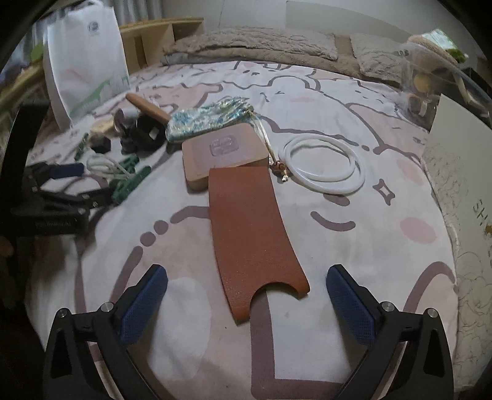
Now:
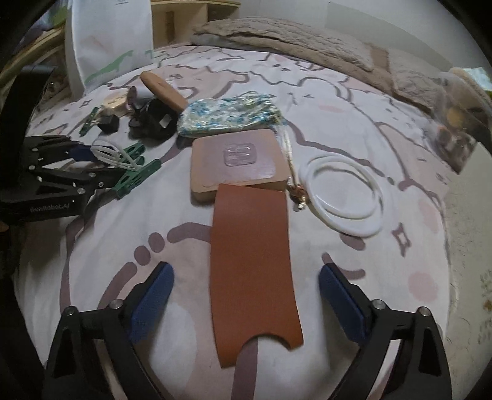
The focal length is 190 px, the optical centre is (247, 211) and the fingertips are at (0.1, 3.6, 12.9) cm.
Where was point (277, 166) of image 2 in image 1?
[257, 148]
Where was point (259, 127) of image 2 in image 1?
[237, 122]
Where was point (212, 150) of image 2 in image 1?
[199, 147]
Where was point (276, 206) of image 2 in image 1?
[261, 179]
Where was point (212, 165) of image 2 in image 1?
[202, 158]
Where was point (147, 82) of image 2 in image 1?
[132, 100]
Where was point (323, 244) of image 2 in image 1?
[310, 204]
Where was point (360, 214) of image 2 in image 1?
[339, 176]
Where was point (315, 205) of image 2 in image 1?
[297, 175]
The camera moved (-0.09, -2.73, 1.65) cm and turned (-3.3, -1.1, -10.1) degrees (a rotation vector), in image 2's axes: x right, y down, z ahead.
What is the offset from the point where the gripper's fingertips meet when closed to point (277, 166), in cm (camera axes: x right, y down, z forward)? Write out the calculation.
Match in image 1: (257, 148)
Lens distortion: small
With the camera's turn undone = (257, 148) rotated by (3.3, 1.1, 10.1) degrees = (273, 139)
Parallax in y = 139 − 166 = -27 px
Pixels from centre = 139 − 211 = -72 px
Depth = (focal length × move down − pixels from centre × move ahead) ÷ parallax = (190 × (-2.73) − (-72) × 1.65) ÷ (-27) = (-518.7 − (-118.8)) ÷ (-27) = -399.9 ÷ (-27) = 14.8 cm
Right of the camera ≈ 2.4 cm
Down from the camera ≈ -3.7 cm
Offset = (right, down, depth) − fingertips = (2.4, -3.7, 14.8) − (0.1, 3.6, 12.9) = (2.3, -7.3, 1.9) cm
Would the fingertips close on that exact spot? no
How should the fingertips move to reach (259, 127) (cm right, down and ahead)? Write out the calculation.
Match in image 1: (237, 122)
Lens distortion: too large to triangulate
Estimated depth ≈ 16.6 cm
Right of the camera ≈ 1.1 cm
Down from the camera ≈ -8.0 cm
Offset = (right, down, depth) − fingertips = (1.1, -8.0, 16.6) − (0.1, 3.6, 12.9) = (1.0, -11.6, 3.7) cm
Would the fingertips close on that exact spot? no
